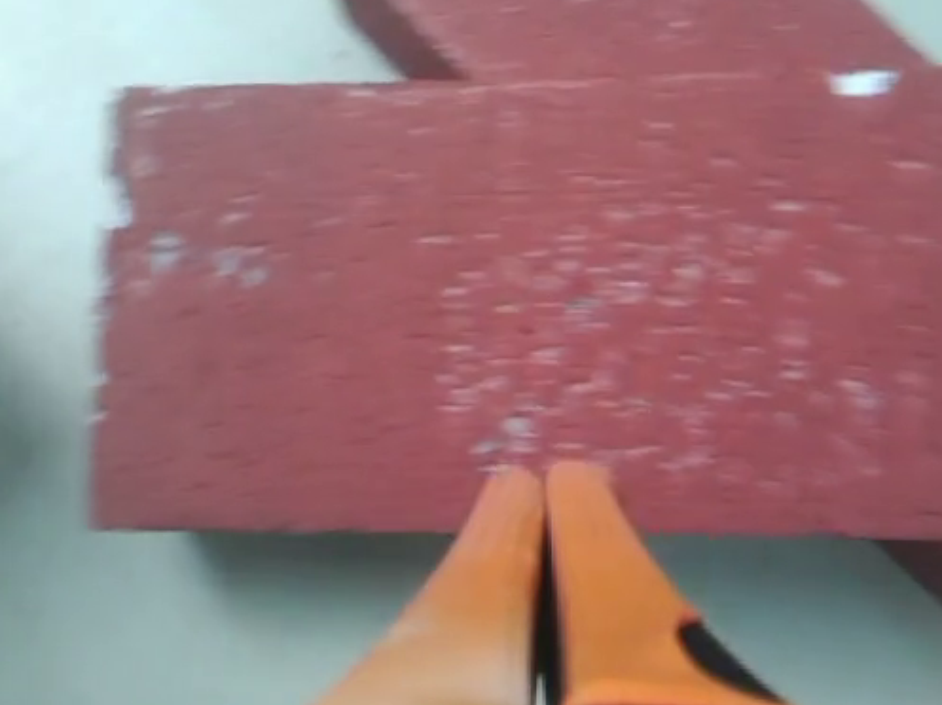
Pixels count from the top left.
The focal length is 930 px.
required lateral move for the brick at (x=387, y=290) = left
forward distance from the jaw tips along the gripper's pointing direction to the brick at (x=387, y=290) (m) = 0.12
